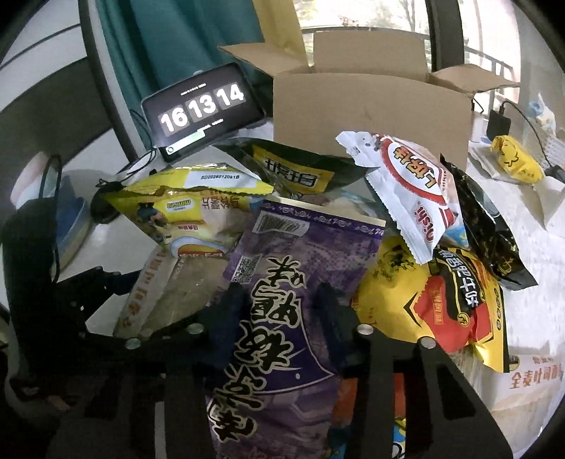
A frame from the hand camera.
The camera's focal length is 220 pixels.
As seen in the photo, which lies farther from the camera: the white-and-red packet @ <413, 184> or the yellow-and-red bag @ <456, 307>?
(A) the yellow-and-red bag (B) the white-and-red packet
(B)
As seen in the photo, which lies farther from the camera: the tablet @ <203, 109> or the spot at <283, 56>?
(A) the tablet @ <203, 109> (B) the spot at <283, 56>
(A)
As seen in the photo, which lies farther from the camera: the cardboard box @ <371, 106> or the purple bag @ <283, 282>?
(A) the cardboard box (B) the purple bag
(A)
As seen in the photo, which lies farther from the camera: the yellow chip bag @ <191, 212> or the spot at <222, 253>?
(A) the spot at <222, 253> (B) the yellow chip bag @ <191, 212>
(A)
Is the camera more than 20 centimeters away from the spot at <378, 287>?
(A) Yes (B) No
(B)
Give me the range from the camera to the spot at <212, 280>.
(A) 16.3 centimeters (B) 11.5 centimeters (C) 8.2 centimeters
(A)
